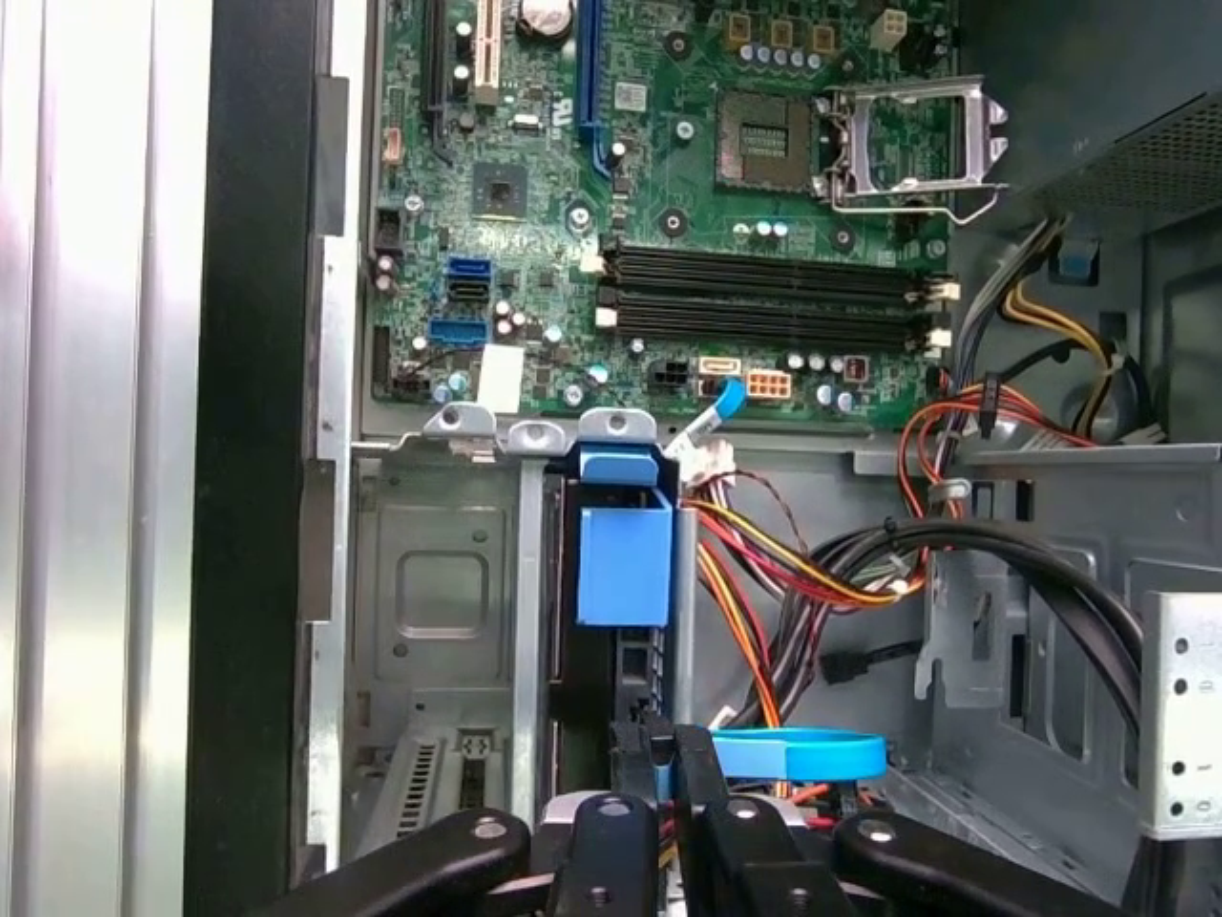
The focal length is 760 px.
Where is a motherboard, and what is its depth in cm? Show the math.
Location: (604, 220)
Edges: (374, 202), (938, 215)
Size in pixels = sqrt((938 - 374)^2 + (215 - 202)^2) = 564 px
True size ≈ 23.4 cm
Distance = focal length * true size / size in pixels = 760 * 23.4 / 564 = 31.5 cm
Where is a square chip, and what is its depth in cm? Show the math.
Location: (766, 134)
Edges: (719, 140), (813, 143)
Size in pixels = sqrt((813 - 719)^2 + (143 - 140)^2) = 94 px
True size ≈ 4.1 cm
Distance = focal length * true size / size in pixels = 760 * 4.1 / 94 = 33.1 cm
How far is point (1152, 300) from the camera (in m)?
0.350
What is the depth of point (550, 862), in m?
0.103
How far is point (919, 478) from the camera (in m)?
0.323
